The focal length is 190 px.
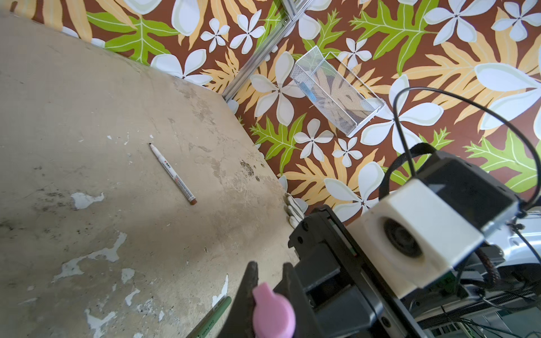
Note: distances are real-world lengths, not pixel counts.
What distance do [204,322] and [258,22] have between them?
2.528ft

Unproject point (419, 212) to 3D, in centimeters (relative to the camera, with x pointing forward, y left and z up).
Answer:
(7.6, -6.1, -1.7)

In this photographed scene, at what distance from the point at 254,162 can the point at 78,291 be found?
494mm

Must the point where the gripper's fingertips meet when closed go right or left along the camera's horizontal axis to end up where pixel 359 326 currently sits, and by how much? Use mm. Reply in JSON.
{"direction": "right", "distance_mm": 51}

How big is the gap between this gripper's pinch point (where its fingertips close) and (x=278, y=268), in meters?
0.362

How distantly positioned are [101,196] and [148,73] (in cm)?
35.9

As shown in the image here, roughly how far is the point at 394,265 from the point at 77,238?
288mm

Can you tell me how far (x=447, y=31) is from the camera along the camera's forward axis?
536 mm

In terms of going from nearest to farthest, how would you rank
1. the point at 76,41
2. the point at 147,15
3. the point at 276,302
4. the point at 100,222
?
the point at 276,302 → the point at 100,222 → the point at 76,41 → the point at 147,15

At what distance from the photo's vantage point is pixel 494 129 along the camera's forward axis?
1.682 feet

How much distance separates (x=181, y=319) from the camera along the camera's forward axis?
0.229 m

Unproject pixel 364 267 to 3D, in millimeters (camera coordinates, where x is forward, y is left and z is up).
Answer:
(133, -67, -66)

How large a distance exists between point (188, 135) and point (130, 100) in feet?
0.405

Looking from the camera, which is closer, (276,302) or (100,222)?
(276,302)

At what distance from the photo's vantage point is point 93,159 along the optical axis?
0.260 m

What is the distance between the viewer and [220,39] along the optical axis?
0.614 m

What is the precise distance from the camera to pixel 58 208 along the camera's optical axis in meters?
0.203

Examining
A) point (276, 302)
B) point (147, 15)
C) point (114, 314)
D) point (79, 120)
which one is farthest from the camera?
point (147, 15)

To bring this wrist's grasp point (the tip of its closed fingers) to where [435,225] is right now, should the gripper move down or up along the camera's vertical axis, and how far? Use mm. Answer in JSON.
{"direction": "up", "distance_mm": 29}

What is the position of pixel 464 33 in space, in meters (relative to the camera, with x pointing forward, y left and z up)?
(0.522, -0.539, 0.344)

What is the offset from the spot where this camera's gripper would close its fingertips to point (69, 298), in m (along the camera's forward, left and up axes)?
(0.078, 0.184, -0.063)

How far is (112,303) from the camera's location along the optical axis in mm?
193

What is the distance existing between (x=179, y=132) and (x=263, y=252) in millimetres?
313

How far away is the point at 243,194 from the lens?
48.1 centimetres

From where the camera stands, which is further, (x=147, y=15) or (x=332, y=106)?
(x=332, y=106)

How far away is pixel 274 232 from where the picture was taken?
1.606ft

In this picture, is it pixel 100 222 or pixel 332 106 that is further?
pixel 332 106
